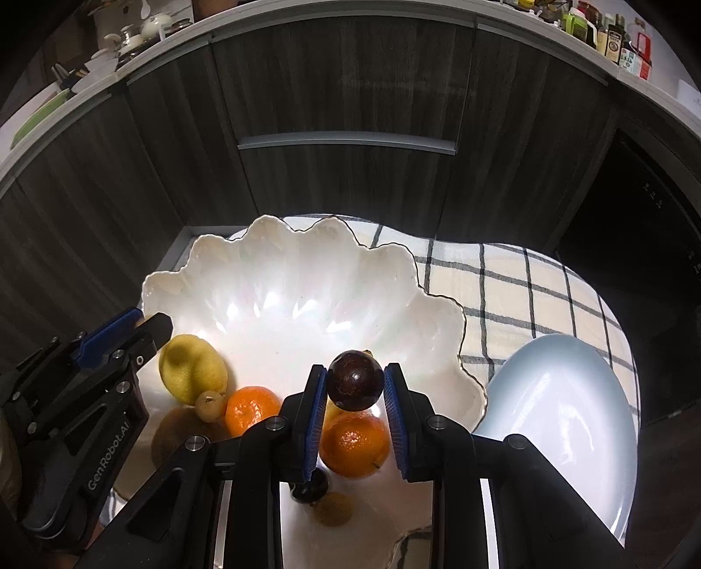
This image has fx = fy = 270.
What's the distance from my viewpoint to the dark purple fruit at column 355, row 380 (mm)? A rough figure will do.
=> around 111 millimetres
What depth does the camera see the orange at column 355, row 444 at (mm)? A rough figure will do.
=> around 149 millimetres
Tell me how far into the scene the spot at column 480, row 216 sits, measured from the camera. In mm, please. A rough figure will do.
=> around 721 millimetres
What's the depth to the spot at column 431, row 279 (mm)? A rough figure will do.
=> around 272 millimetres
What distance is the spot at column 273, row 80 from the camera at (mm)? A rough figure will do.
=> around 462 millimetres
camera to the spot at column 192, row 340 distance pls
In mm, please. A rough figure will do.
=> around 181 millimetres
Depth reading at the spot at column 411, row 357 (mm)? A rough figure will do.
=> around 202 millimetres
